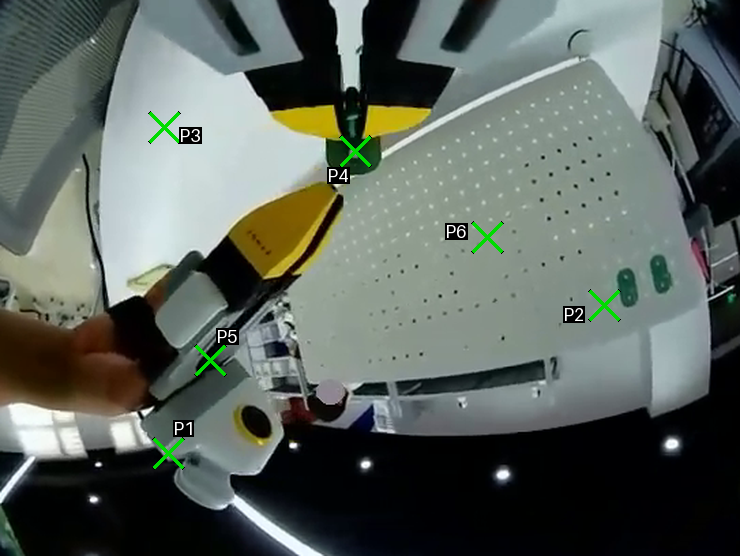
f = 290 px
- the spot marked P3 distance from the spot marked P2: 57.3 cm.
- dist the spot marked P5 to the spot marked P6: 34.2 cm.
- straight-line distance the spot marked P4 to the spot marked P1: 18.8 cm.
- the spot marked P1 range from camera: 11.0 cm.
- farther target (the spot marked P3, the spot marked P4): The spot marked P3.
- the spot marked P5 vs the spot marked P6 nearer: The spot marked P5.
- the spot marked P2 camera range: 26.0 cm.
